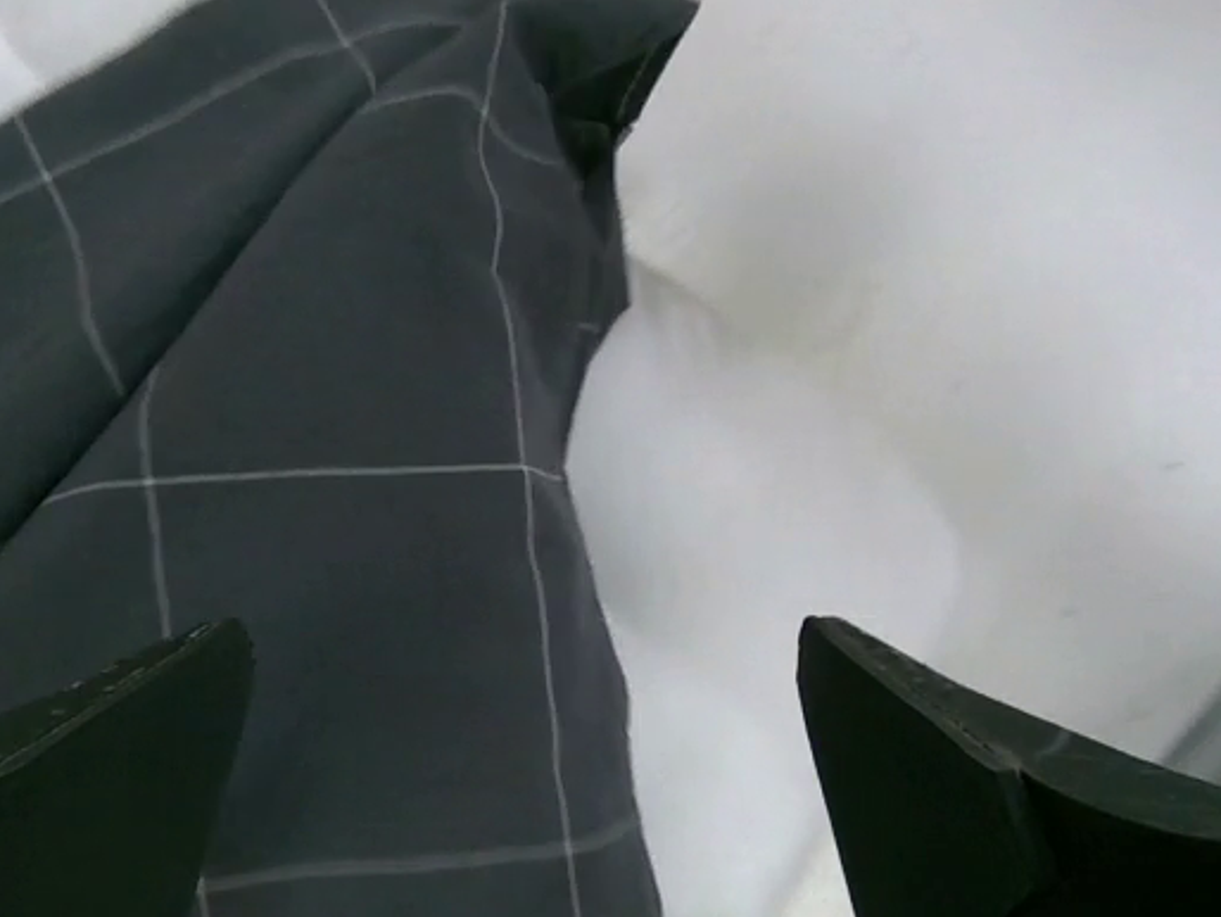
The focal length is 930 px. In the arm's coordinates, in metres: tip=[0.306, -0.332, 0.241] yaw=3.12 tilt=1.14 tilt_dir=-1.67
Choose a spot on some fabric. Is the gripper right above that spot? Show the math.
Fabric: pixel (226, 343)
Where the gripper would land: (478, 675)
Error right in the image ≈ -0.063 m
Error up in the image ≈ 0.080 m
Image right, in the arm's axes = (cos(yaw), sin(yaw)) = (cos(3.12), sin(3.12)) = (-1.000, 0.022)
Image up, in the arm's axes = (-sin(yaw), cos(yaw)) = (-0.022, -1.000)
Move = error right * image right + error up * image up = -0.063 * (-1.000, 0.022) + 0.080 * (-0.022, -1.000) = (0.061, -0.081) m
Goal = tip + move = (0.306, -0.332) + (0.061, -0.081) = (0.367, -0.413) m
Distance to move = sqrt(0.061^2 + (-0.081)^2) = 0.101 m
Lined up (within 0.02 m)? 0.101 >= 0.02, so no
